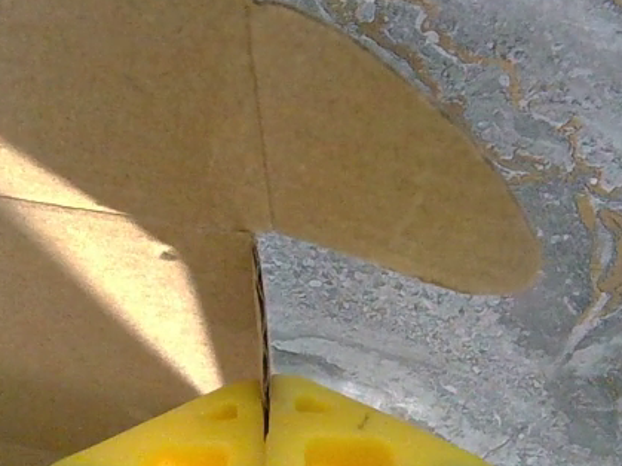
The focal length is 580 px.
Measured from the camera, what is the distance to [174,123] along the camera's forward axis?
15.2 centimetres

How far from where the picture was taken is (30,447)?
21.4 cm

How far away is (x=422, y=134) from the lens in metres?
0.150

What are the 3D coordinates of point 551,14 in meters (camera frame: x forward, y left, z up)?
(0.136, -0.056, 0.051)

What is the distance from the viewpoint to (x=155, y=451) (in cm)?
7.1

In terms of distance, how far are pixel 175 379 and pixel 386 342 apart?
6.8 centimetres

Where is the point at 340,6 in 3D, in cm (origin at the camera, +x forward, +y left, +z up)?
(14.2, -0.7, 5.6)

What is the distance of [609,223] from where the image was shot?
0.150m

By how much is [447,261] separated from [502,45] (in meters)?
0.057

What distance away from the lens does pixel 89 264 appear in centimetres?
17.0

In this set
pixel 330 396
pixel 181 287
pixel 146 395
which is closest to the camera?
pixel 330 396

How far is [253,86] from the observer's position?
151mm

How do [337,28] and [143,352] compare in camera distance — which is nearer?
[337,28]

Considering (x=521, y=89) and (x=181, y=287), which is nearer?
(x=521, y=89)

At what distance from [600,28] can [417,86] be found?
0.139 ft

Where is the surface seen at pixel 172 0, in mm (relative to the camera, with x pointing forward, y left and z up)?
(145, 36, 61)

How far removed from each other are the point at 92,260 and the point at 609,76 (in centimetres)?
14.5

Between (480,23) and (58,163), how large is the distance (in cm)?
11.8

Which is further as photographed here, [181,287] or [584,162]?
[181,287]

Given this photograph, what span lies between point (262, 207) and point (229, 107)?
2.9 cm

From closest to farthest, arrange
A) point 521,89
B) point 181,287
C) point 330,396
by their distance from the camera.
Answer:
point 330,396, point 521,89, point 181,287

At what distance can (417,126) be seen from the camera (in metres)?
0.150

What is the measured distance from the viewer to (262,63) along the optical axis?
0.150 metres
